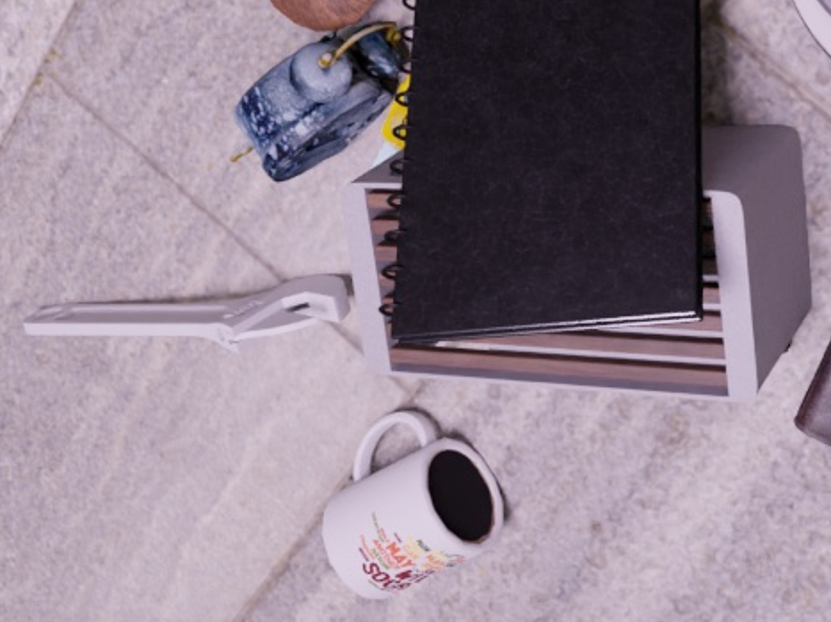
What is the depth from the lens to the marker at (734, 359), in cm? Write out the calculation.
Opposite edges: (567, 349), (788, 349)
Real span parallel to the image plane ≈ 13.0 cm
Span in pixels = 788 − 567 = 221 px
Focal length ≈ 1630 px
Distance = focal length × real span / span in pixels = 1630 × 13.0 / 221 = 95.9 cm
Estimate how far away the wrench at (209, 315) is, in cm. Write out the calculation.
Opposite edges: (27, 333), (352, 296)
Real span parallel to the image plane ≈ 21.7 cm
Span in pixels = √((352 − 27)² + (333 − 296)²) = 327 px
Distance = focal length × real span / span in pixels = 1630 × 21.7 / 327 = 108.2 cm
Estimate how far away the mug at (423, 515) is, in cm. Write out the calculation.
Opposite edges: (340, 580), (473, 448)
Real span parallel to the image plane ≈ 12.0 cm
Span in pixels = √((473 − 340)² + (580 − 448)²) = 187 px
Distance = focal length × real span / span in pixels = 1630 × 12.0 / 187 = 104.6 cm
